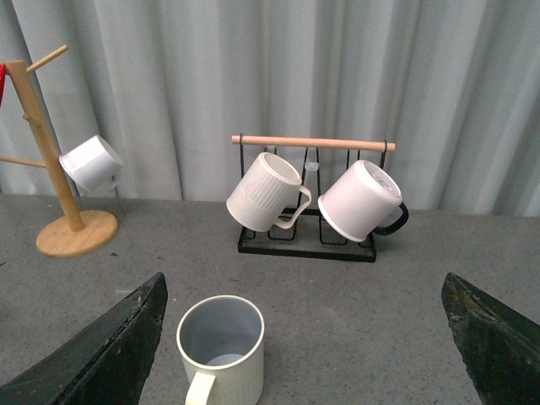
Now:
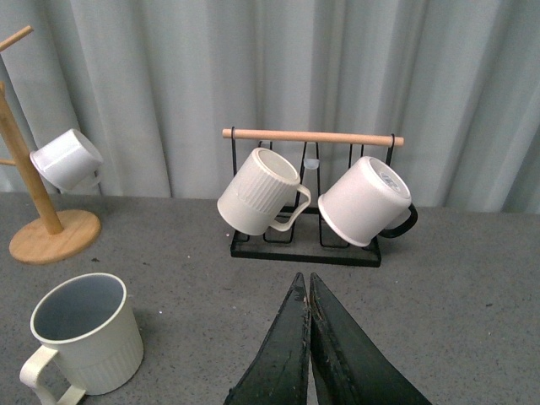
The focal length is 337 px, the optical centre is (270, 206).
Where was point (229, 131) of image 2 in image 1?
[237, 137]
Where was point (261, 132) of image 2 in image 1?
[267, 139]
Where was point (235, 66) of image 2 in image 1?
[243, 79]
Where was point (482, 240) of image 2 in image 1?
[471, 239]
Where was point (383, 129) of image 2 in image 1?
[379, 136]
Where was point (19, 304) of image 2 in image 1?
[48, 291]
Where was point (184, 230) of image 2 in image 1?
[195, 229]
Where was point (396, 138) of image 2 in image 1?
[389, 144]
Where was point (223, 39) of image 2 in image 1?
[232, 55]
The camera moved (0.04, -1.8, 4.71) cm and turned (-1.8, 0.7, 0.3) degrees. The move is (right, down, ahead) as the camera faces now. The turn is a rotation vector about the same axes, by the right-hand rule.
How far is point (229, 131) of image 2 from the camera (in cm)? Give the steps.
Same point in image 1: (237, 137)
Lens distortion: small
With the camera's turn undone = (237, 137) rotated by (1.8, -0.7, -0.3) degrees = (232, 126)
Parallax in y = 126 − 131 = -5 px, too small to triangulate
Estimated depth ≈ 47.0 cm
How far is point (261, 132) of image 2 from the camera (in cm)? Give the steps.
Same point in image 1: (267, 139)
Lens distortion: small
With the camera's turn undone = (267, 139) rotated by (1.8, -0.7, -0.3) degrees = (262, 128)
Parallax in y = 128 − 132 = -4 px, too small to triangulate
Estimated depth ≈ 46.9 cm
